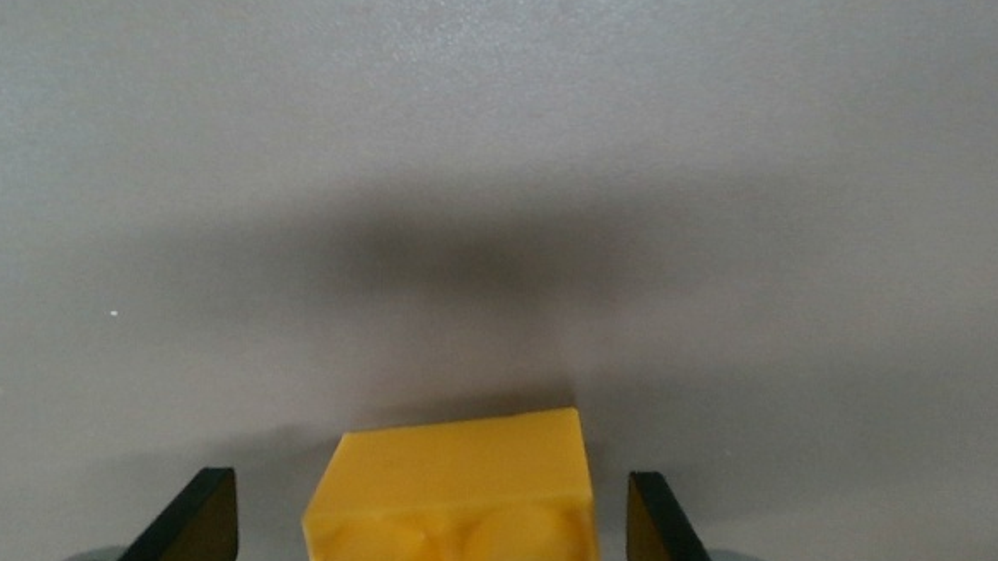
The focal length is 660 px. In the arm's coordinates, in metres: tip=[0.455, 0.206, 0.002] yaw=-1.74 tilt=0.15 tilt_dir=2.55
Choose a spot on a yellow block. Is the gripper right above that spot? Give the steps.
Yellow block: at (440, 525)
Going straight down, the gripper lands at: (435, 485)
Error right in the picture ~ 0.005 m
Error up in the picture ~ 0.008 m, ignoring height (the point only appears below the landing spot because of the viewpoint)
Picture right, in the arm's axes = (cos(yaw), sin(yaw)) = (cos(-1.74), sin(-1.74)) = (-0.168, -0.986)
Picture up, in the arm's axes = (-sin(yaw), cos(yaw)) = (0.986, -0.168)
Move = error right * picture right + error up * picture up = 0.005 * (-0.168, -0.986) + 0.008 * (0.986, -0.168) = (0.007, -0.006) m
Target = tip + move = (0.455, 0.206) + (0.007, -0.006) = (0.462, 0.200) m
Length of the move = sqrt(0.007**2 + (-0.006)**2) = 0.009 m
Lined up (within 0.02 m)? 0.009 < 0.02, so yes
